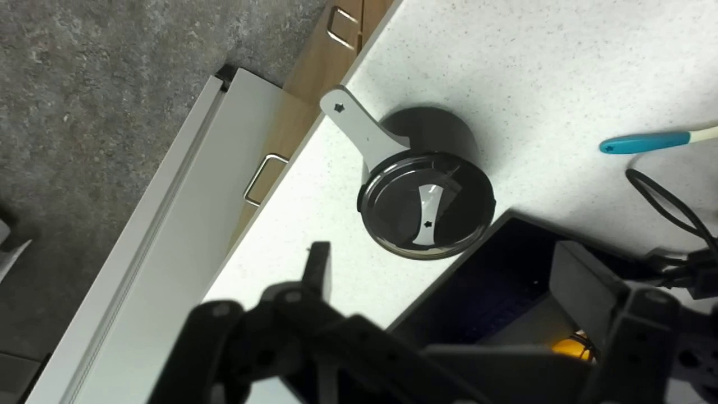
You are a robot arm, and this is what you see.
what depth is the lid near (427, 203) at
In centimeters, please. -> approximately 33.4cm
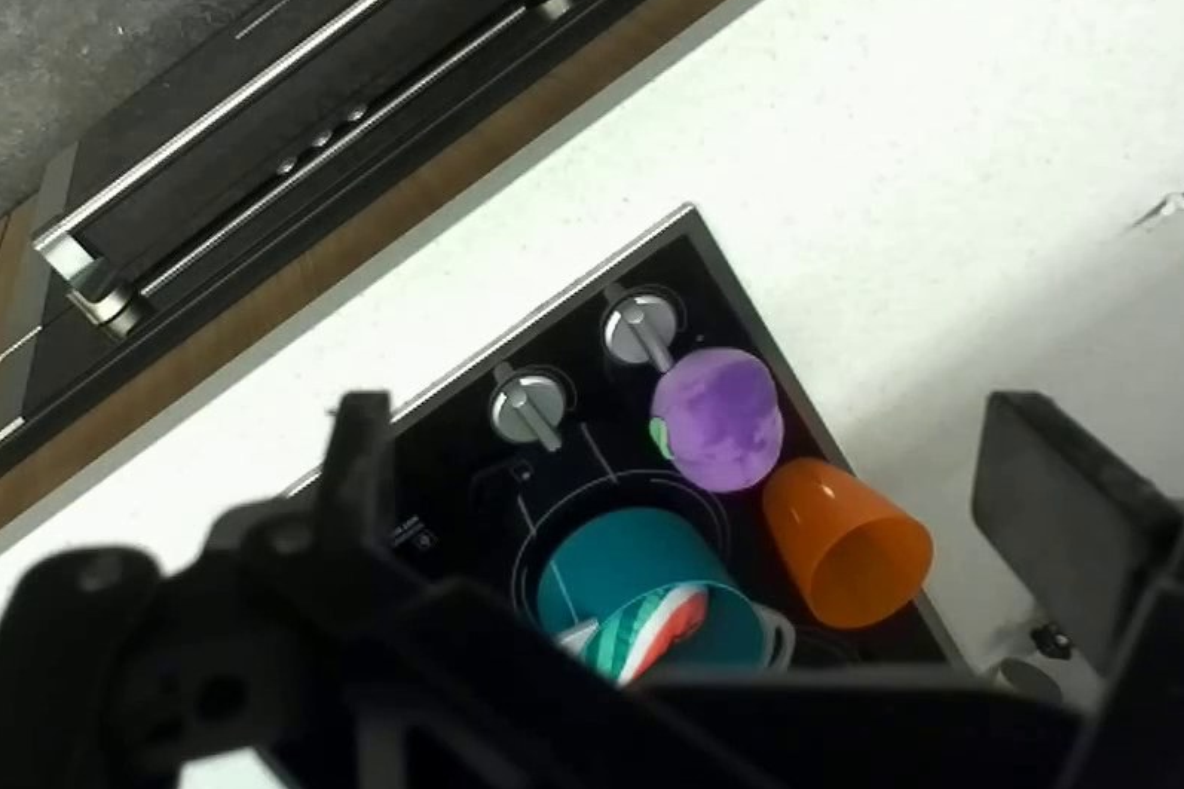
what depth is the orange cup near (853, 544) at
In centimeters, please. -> approximately 61.7cm
